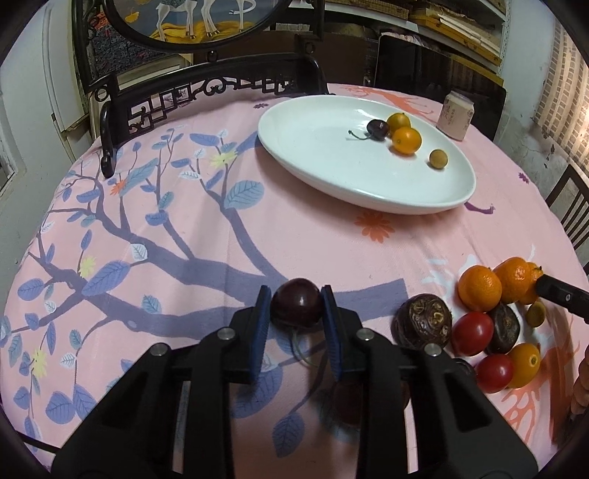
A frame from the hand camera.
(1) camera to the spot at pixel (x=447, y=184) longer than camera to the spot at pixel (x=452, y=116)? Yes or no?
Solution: no
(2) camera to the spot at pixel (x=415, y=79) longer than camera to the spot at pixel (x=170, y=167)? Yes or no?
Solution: yes
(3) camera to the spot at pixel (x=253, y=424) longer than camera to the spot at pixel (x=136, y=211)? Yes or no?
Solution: no
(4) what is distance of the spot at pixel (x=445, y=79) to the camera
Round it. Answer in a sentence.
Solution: From the viewpoint of this photo, the spot at pixel (x=445, y=79) is 136 centimeters away.
